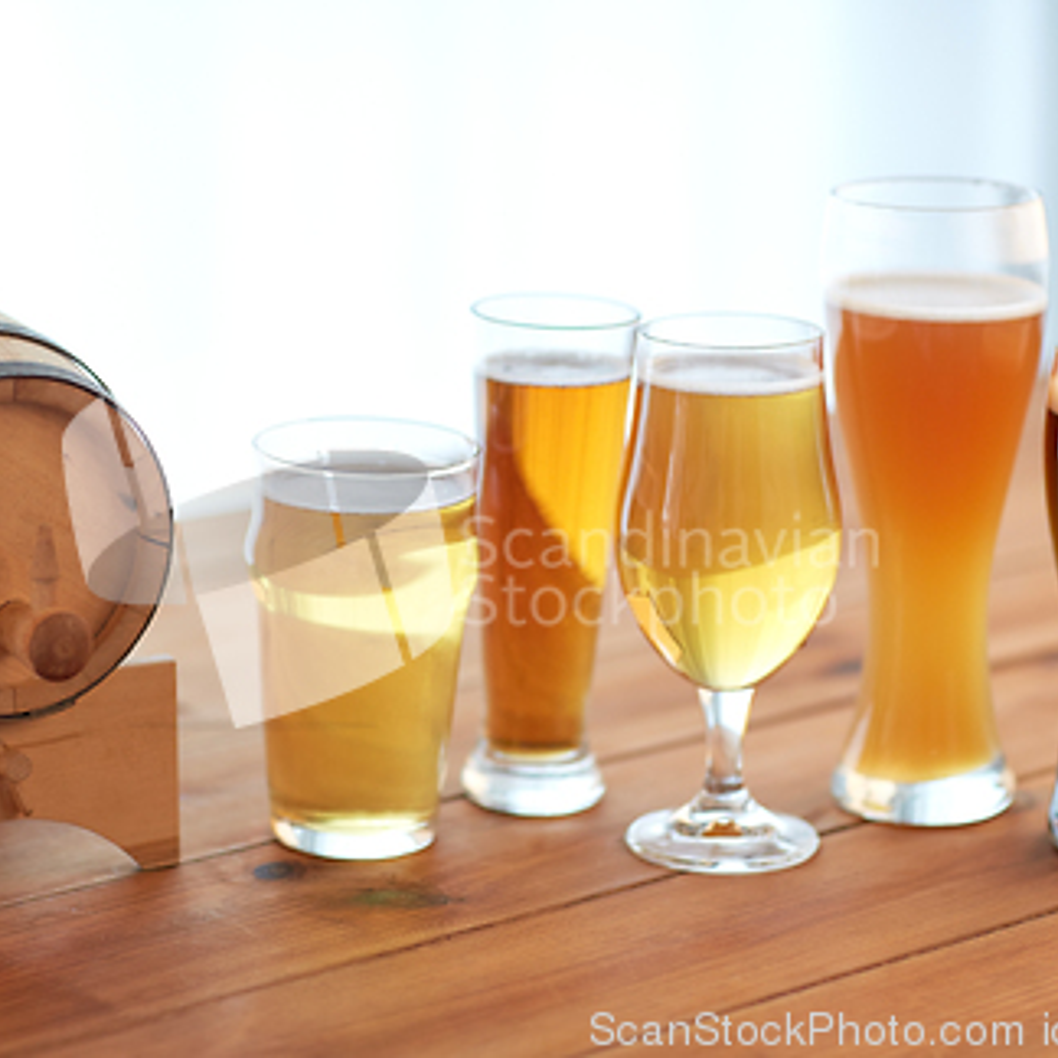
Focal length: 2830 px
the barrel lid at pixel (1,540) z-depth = 96 cm
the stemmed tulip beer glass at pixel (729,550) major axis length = 19 cm
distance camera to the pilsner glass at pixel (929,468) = 103 cm
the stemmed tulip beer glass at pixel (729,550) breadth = 7 cm
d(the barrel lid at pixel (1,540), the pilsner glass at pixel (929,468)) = 34 cm
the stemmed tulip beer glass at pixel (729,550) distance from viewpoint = 97 cm
